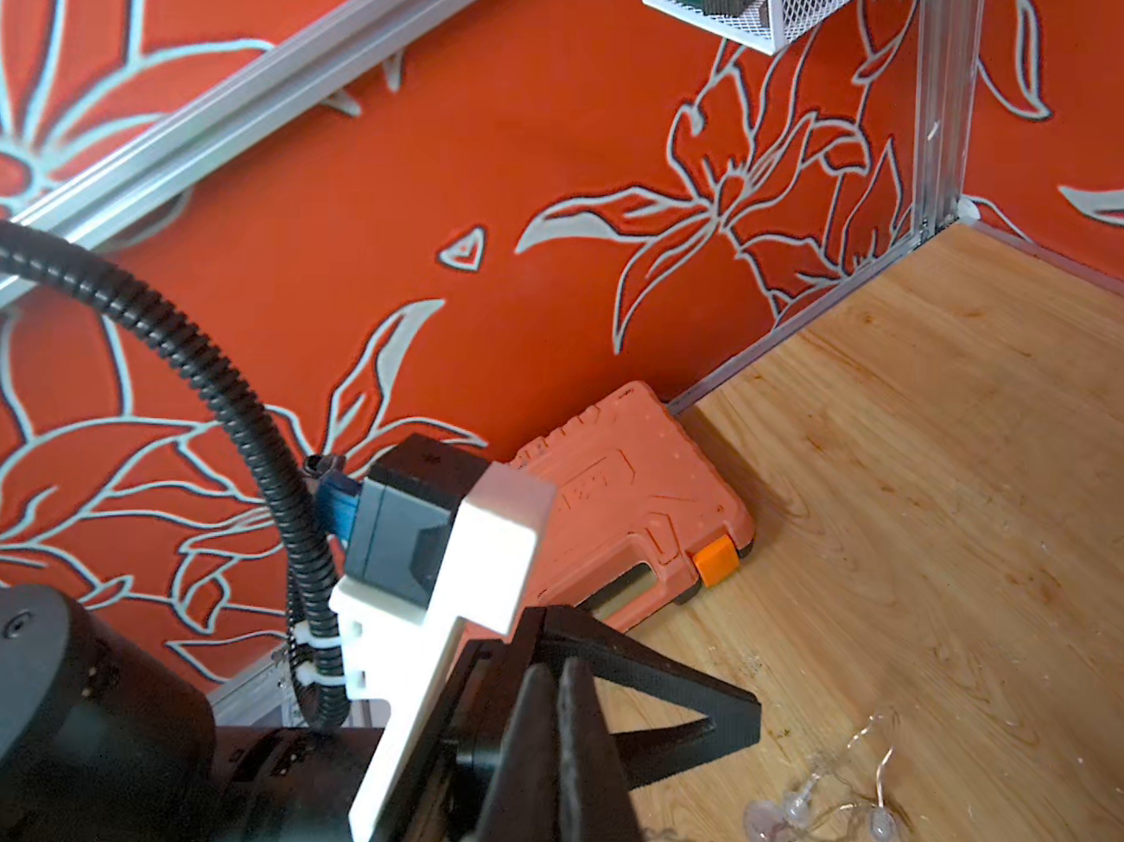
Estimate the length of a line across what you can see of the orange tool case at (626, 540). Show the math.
Physical size ≈ 18.8 cm
Endpoints: (560, 428), (665, 604)
Apparent size = √((665 - 560)² + (604 - 428)²) = 205 px
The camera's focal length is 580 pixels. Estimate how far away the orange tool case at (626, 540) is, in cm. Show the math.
Depth = focal length × physical size / apparent size = 580 × 18.8 / 205 = 53.2 cm
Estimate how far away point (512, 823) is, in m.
0.064
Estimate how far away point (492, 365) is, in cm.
55.3
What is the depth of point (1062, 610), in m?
0.393
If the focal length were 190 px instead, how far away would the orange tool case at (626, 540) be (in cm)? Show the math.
Depth = focal length × physical size / apparent size = 190 × 18.8 / 205 = 17.4 cm
